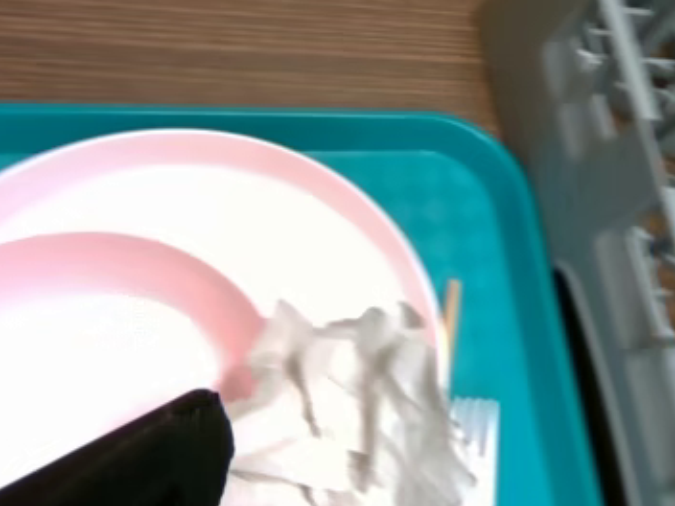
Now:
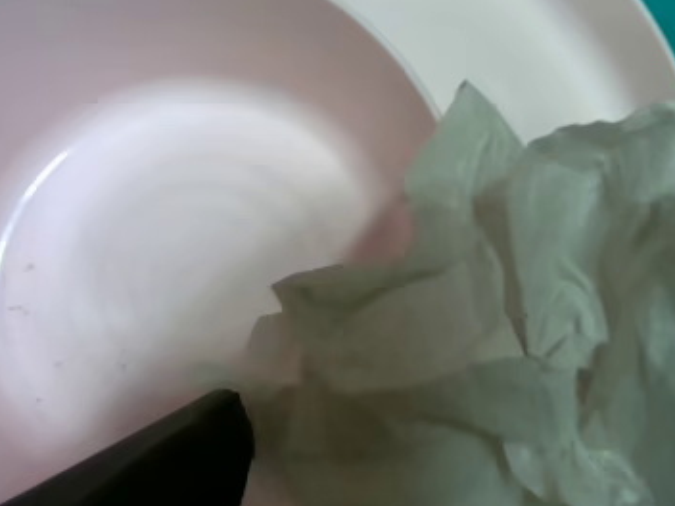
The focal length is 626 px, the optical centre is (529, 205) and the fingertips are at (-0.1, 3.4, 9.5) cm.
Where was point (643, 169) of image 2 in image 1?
[371, 337]
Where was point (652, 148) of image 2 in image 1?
[375, 326]
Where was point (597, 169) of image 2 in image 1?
[347, 344]
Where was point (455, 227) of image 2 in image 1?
[276, 376]
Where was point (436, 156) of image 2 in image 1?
[264, 340]
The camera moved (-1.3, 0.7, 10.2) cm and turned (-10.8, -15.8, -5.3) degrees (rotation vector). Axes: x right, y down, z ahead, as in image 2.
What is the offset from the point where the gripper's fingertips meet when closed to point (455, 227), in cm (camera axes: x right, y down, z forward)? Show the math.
Same point in image 1: (276, 376)
Lens distortion: small
Without the rotation = (276, 376) rotated by (10.8, 15.8, 5.3) degrees = (458, 232)
Shift in y = 232 - 227 = 5 px, too small to triangulate
Depth: about 8.4 cm
Right of the camera = (x - centre x) * depth / focal length = (455 - 529) * 8.4 / 626 = -1.0 cm
Down from the camera = (y - centre y) * depth / focal length = (227 - 205) * 8.4 / 626 = 0.3 cm
From the fingertips = (right, down, depth) - fingertips = (-1.0, 0.3, 8.4) - (-0.1, 3.4, 9.5) = (-0.9, -3.1, -1.1) cm
Would the fingertips close on that exact spot? no
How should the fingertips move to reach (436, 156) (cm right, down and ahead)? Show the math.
Same point in image 1: (264, 340)
Lens distortion: too large to triangulate
Depth: about 8.7 cm
Right of the camera = (x - centre x) * depth / focal length = (436 - 529) * 8.7 / 626 = -1.3 cm
Down from the camera = (y - centre y) * depth / focal length = (156 - 205) * 8.7 / 626 = -0.7 cm
From the fingertips = (right, down, depth) - fingertips = (-1.3, -0.7, 8.7) - (-0.1, 3.4, 9.5) = (-1.2, -4.1, -0.8) cm
Would the fingertips close on that exact spot? no
